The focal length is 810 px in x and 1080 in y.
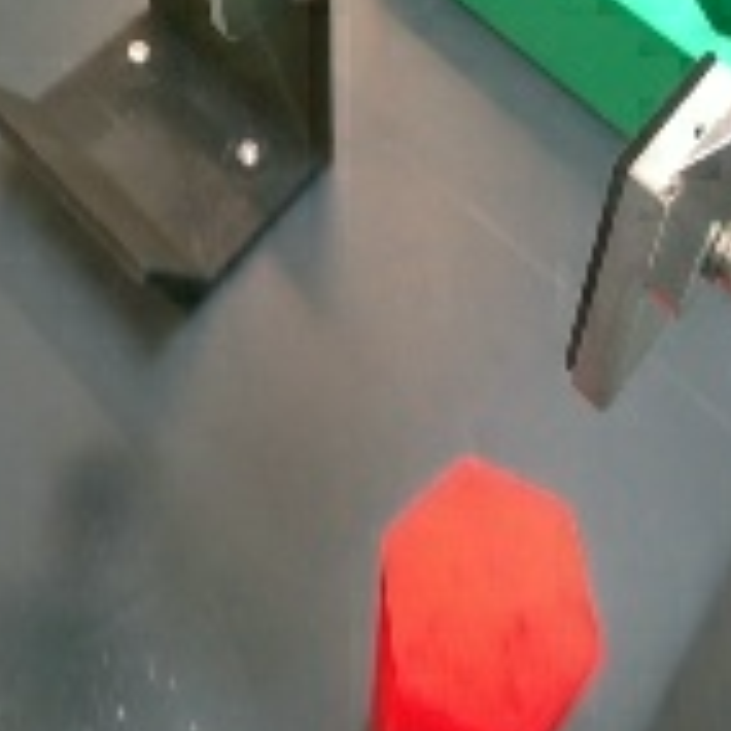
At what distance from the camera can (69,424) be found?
1.020ft

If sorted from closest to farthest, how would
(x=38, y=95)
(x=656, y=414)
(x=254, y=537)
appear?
(x=254, y=537) → (x=656, y=414) → (x=38, y=95)

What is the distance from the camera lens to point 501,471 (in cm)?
30.6

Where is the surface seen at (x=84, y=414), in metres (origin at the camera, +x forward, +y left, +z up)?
(0.313, 0.108, -0.014)

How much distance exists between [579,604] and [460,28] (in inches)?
11.30

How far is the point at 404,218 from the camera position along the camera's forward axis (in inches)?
14.01

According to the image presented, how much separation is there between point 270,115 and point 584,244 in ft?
0.490

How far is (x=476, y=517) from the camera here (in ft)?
0.614

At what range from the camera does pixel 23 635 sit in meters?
0.278

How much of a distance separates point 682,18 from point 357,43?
0.155 m

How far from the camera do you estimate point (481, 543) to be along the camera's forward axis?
0.606 feet

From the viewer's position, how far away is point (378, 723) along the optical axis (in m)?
0.238

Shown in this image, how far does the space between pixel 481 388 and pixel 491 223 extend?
0.214 ft

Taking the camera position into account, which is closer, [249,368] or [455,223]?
[249,368]

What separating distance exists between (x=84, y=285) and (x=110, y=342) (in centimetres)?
2.6

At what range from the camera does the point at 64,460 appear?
304mm

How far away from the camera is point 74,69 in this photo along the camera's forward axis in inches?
15.01

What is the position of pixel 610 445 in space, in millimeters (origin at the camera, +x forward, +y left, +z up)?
(310, -95, -23)

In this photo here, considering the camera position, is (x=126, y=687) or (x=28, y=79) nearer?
(x=126, y=687)

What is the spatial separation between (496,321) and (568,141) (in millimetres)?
90

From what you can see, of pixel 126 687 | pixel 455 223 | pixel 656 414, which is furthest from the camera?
pixel 455 223

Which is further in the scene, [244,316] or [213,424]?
[244,316]

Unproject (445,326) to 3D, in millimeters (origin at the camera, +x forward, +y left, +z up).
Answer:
(332, -33, 12)
